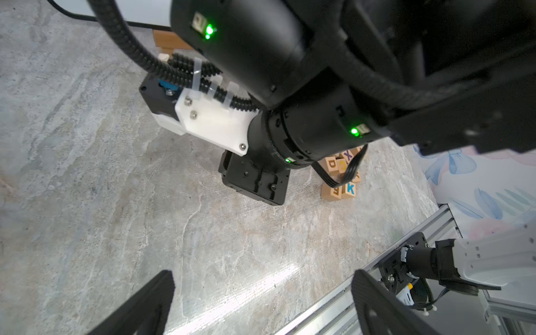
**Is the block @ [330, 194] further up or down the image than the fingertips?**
In the image, the block @ [330, 194] appears further up.

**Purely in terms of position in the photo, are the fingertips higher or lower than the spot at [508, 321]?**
The fingertips are higher in the photo.

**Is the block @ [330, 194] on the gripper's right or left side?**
Right!

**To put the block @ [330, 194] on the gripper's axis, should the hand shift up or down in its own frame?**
The gripper should go down.

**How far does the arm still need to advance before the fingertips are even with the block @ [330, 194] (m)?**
Close to 0.259 m.

